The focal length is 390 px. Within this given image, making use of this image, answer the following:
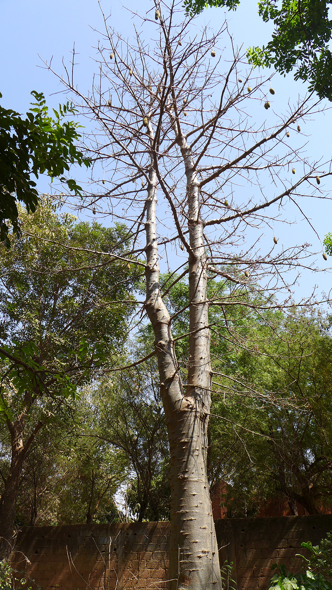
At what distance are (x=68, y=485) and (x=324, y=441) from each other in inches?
342

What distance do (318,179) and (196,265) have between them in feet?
4.42

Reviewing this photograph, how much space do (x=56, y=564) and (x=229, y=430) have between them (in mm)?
3719

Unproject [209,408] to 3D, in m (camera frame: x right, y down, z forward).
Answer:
(0.36, 0.95, 3.27)

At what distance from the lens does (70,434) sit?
8.59 meters

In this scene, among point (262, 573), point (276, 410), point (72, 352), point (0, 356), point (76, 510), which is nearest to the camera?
point (0, 356)

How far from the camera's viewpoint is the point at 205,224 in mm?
4402

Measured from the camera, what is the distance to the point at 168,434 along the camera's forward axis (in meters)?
3.12

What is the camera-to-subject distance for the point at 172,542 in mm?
2660

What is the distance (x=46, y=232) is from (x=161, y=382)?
18.3 ft

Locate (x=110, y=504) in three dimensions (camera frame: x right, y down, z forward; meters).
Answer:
(-1.87, 7.05, 13.05)

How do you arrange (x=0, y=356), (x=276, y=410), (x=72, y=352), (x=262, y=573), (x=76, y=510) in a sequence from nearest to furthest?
(x=0, y=356)
(x=72, y=352)
(x=262, y=573)
(x=276, y=410)
(x=76, y=510)

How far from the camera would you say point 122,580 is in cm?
541

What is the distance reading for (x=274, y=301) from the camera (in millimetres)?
3928

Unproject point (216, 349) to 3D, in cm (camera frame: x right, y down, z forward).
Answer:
(143, 153, 1097)

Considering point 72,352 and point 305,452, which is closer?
point 72,352

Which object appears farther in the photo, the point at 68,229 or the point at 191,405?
the point at 68,229

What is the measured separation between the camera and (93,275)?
8180 millimetres

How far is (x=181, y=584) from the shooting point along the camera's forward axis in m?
2.45

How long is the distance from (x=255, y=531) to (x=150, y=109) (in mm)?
5478

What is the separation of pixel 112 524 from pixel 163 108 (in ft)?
18.4

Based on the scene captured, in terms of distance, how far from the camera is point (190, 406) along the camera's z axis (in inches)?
120

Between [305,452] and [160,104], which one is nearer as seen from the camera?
[160,104]
